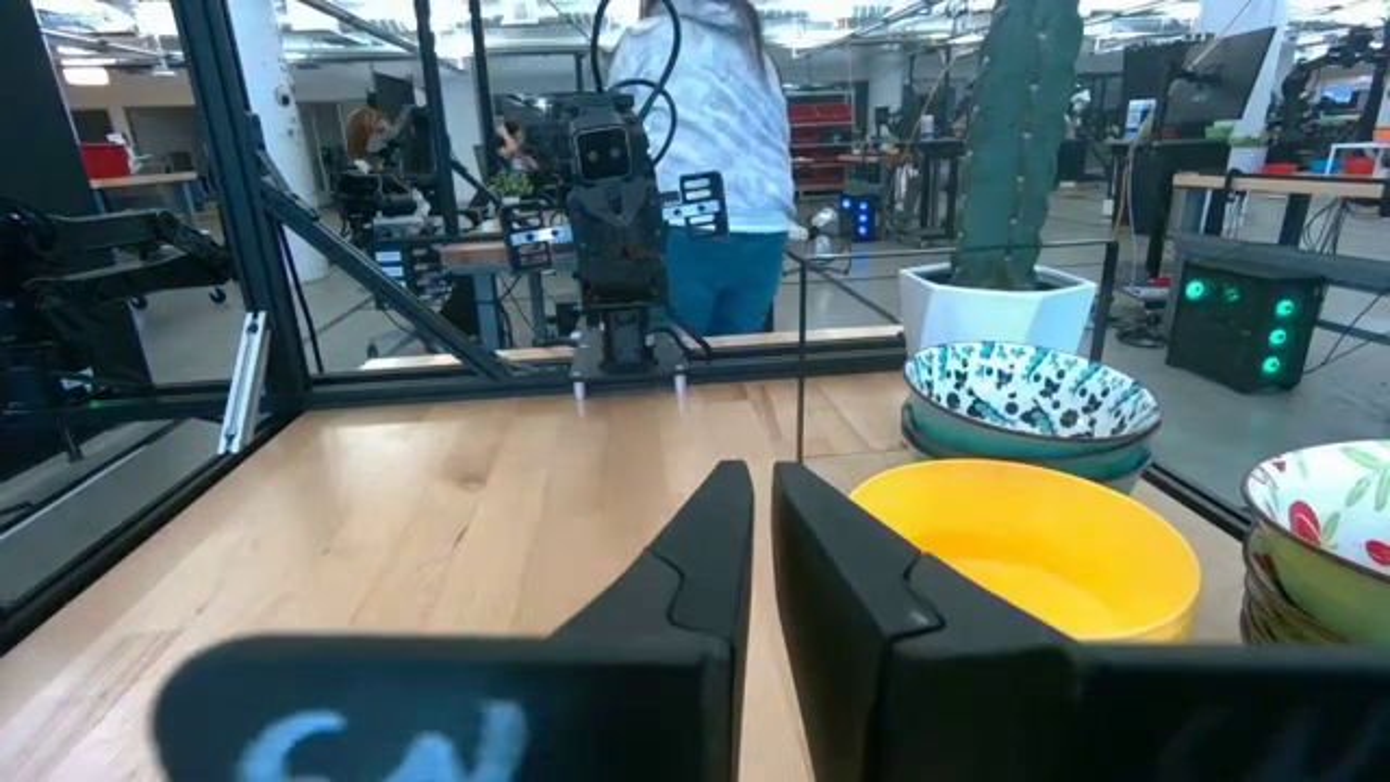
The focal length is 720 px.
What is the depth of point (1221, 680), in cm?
3.6
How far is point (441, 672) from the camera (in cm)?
3.6
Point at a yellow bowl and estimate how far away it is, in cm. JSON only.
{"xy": [1050, 539], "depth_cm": 30.6}
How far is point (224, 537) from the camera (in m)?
0.549
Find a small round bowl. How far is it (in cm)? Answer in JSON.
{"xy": [1315, 489], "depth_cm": 24.0}
